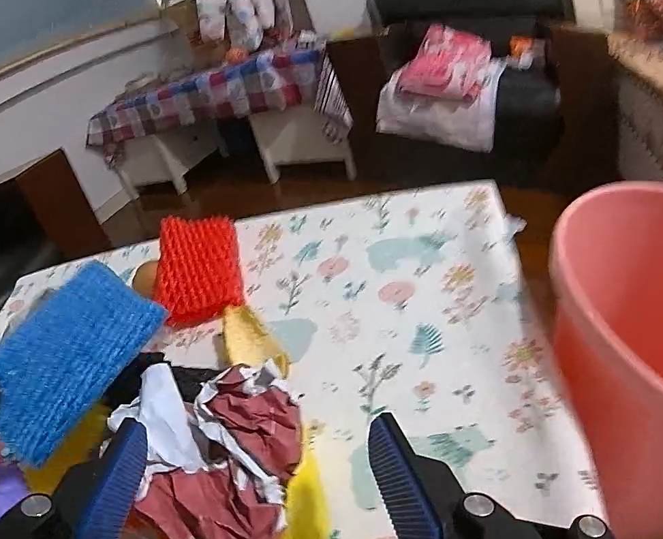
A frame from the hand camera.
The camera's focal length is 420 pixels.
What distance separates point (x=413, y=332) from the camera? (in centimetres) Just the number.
24
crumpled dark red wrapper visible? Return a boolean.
True
